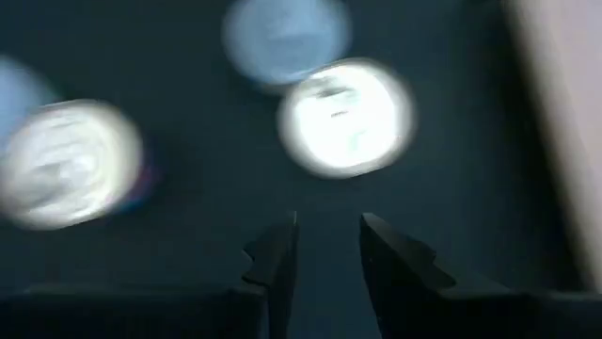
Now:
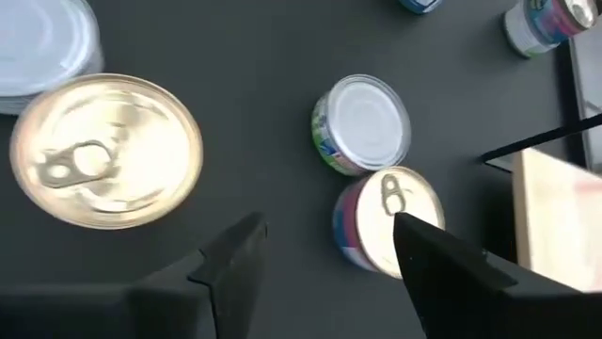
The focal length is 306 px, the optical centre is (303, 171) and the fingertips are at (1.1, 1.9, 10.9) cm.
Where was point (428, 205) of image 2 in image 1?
[380, 88]
